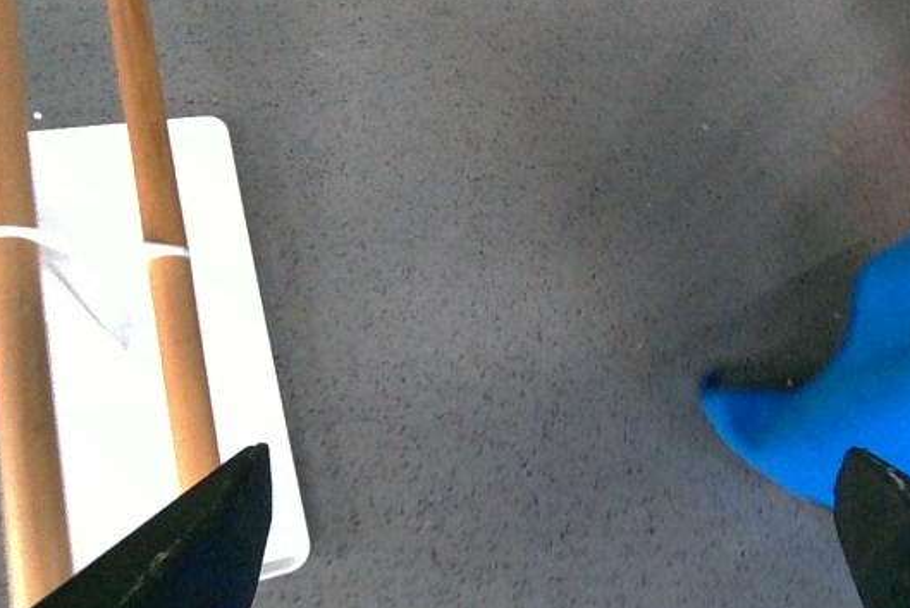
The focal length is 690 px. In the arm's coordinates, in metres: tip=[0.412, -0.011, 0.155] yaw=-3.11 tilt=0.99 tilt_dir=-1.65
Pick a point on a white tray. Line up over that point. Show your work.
White tray: pixel (104, 355)
Spot straight below the gripper: (396, 604)
Gap right in the image ~ -0.151 m
Gap up in the image ~ 0.106 m
Image right, in the arm's axes = (cos(yaw), sin(yaw)) = (cos(-3.11), sin(-3.11)) = (-1.000, -0.032)
Image up, in the arm's axes = (-sin(yaw), cos(yaw)) = (0.032, -1.000)
Move = gap right * image right + gap up * image up = -0.151 * (-1.000, -0.032) + 0.106 * (0.032, -1.000) = (0.154, -0.101) m
New position = tip + move = (0.412, -0.011) + (0.154, -0.101) = (0.566, -0.112) m
Distance to move = sqrt(0.154**2 + (-0.101)**2) = 0.184 m
Lined up before the move (within 0.02 m)? 0.184 >= 0.02, so no
